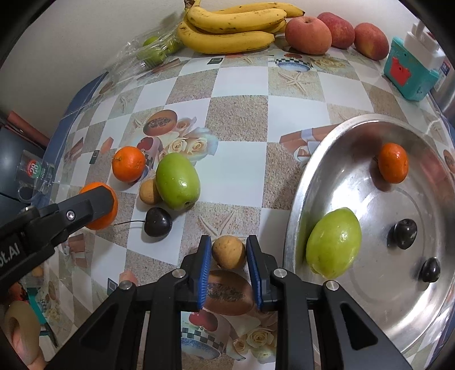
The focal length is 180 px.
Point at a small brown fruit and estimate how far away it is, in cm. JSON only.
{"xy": [228, 252], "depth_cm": 11.2}
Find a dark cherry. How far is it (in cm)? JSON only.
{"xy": [158, 225], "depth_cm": 13.6}
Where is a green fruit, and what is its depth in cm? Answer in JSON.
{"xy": [333, 242], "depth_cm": 8.9}
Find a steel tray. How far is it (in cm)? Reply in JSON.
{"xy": [296, 199], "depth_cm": 10.3}
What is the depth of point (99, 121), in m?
0.237
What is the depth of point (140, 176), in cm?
17.8
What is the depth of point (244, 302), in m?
0.121
